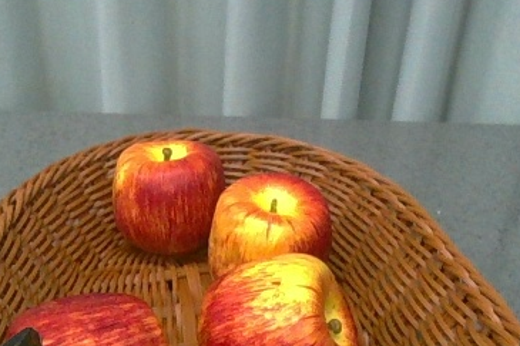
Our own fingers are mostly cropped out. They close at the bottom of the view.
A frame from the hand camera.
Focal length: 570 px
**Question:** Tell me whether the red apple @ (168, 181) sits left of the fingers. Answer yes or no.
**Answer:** yes

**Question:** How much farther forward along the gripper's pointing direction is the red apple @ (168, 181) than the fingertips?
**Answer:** Still 207 mm.

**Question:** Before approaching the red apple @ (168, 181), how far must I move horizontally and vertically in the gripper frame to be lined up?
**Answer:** You'd move 37 mm left and 73 mm down.

